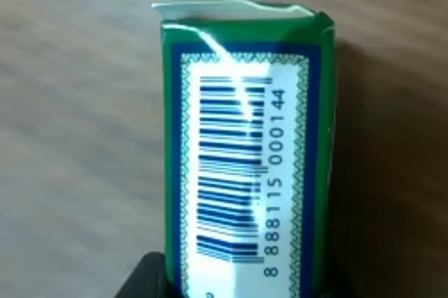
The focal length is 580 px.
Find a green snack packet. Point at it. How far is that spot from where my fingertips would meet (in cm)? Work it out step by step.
Where the fingertips would meet: at (243, 282), depth ≈ 9.5 cm
Green snack packet: at (247, 50), depth ≈ 7.2 cm
Forward = object depth - fingertip depth = 7.2 - 9.5 = -2.3 cm
Right of the fingertips ≈ 0.1 cm
Down from the fingertips ≈ -3.7 cm
Distance = sqrt(forward^2 + right^2 + down^2) = sqrt((-2.3)^2 + 0.1^2 + (-3.7)^2) = 4.4 cm
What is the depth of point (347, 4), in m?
0.108
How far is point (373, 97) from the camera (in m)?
0.106
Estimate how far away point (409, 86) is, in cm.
10.3
